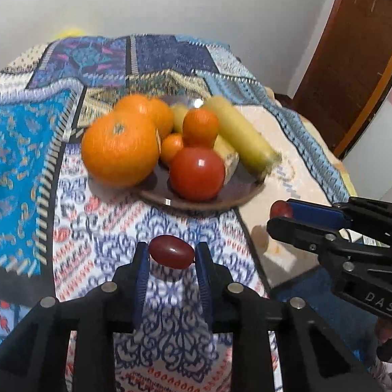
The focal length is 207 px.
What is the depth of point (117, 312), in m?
0.066
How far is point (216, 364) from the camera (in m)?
0.106
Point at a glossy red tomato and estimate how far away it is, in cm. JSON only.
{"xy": [196, 174], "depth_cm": 16.1}
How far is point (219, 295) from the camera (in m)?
0.076
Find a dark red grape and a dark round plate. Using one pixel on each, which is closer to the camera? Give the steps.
Dark red grape: at (172, 257), depth ≈ 11.4 cm
Dark round plate: at (241, 200), depth ≈ 18.2 cm
Depths: 11.4 < 18.2
Answer: dark red grape
